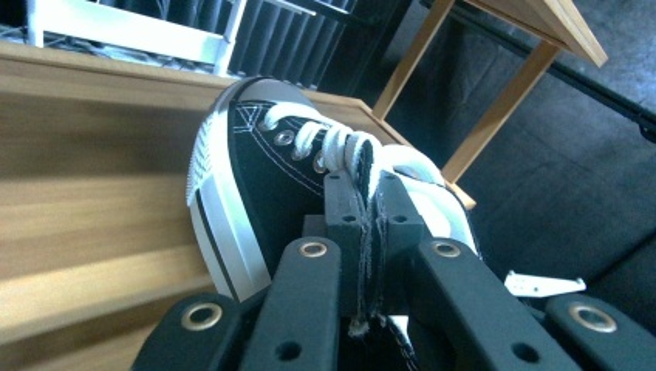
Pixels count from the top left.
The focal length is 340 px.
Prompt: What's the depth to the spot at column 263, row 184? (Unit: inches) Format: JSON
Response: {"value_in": 5.3}

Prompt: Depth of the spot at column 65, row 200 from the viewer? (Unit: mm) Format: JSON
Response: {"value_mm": 165}

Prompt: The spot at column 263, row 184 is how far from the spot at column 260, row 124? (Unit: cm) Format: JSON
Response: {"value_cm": 4.0}

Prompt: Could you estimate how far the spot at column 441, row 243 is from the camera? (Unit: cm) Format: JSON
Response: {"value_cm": 7.6}

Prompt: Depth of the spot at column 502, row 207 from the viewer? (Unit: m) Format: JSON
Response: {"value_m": 1.272}

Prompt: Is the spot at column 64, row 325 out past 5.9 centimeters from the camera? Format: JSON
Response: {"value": true}

